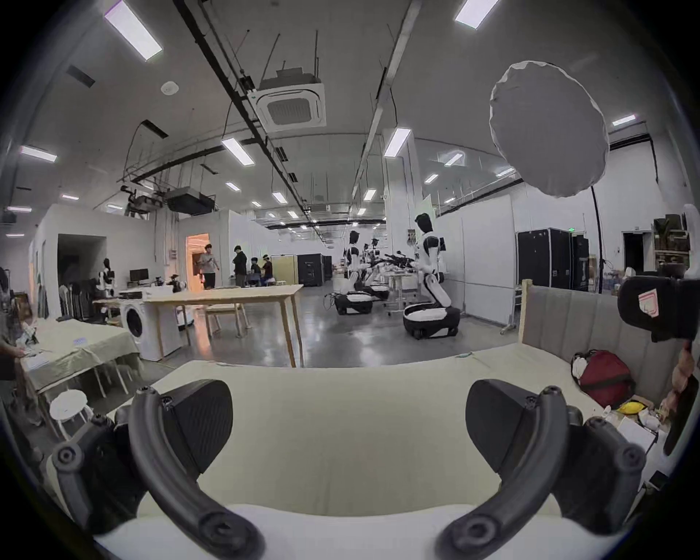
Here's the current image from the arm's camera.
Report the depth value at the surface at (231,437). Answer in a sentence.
In camera coordinates, the surface at (231,437) has a depth of 0.45 m.
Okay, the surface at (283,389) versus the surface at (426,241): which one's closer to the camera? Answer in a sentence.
Of the surface at (283,389) and the surface at (426,241), the camera is closer to the surface at (283,389).
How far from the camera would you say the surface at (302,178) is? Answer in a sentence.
From where the picture was taken, the surface at (302,178) is about 8.20 m away.
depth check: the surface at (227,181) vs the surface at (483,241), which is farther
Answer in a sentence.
Between the surface at (227,181) and the surface at (483,241), the greater distance from the camera belongs to the surface at (227,181).
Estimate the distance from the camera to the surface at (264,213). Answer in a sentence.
Looking through the camera, the surface at (264,213) is about 7.89 m away.
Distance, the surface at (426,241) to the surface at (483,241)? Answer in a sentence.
The real-world distance between the surface at (426,241) and the surface at (483,241) is approximately 1.06 m.
